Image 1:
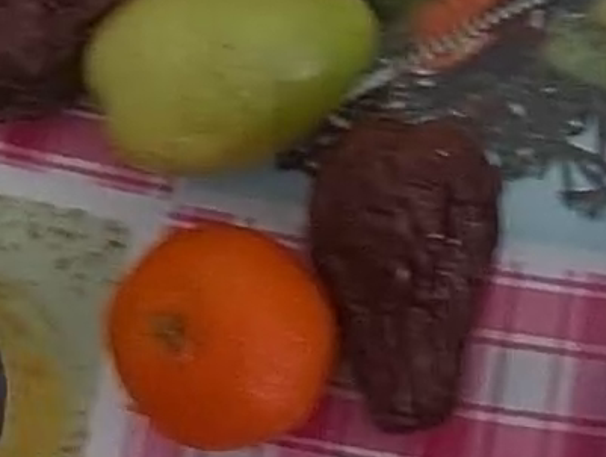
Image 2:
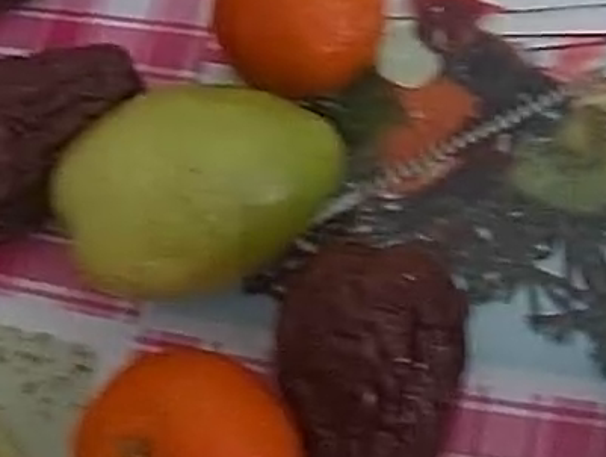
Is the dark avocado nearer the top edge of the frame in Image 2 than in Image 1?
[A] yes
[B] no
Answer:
B
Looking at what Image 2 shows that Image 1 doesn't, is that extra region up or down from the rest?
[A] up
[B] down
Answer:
A
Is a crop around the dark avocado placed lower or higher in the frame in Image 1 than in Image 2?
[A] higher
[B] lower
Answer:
A
